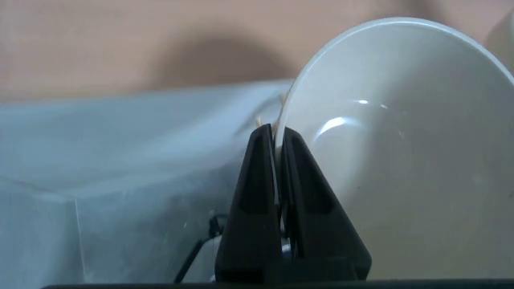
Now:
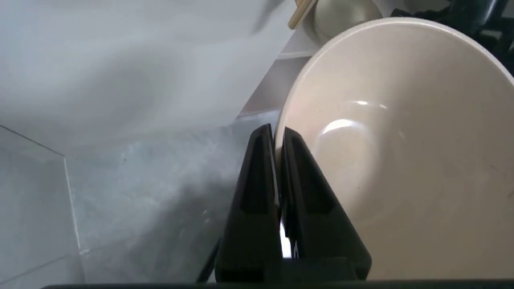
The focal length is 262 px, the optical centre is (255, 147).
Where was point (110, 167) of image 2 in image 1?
[112, 203]
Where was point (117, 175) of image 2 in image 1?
[118, 210]
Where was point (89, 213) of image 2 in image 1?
[93, 243]
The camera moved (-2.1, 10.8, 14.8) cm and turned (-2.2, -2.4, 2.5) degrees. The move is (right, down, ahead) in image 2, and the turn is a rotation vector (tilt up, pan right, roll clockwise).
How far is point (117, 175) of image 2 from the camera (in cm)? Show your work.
Same point in image 1: (118, 210)
Lens distortion: small
Corrected for the turn = (118, 210) rotated by (2.2, 2.4, -2.5) degrees = (135, 204)
Parallax in y = 204 - 175 = 29 px
Pixels from centre = 204 - 147 = 57 px
Depth = (focal length · move down - pixels from centre · move ahead) / parallax = (262 · 10.8 - 57 · 14.8) / 29 = (2829.6 - 843.6) / 29 = 1986 / 29 = 68.5 cm
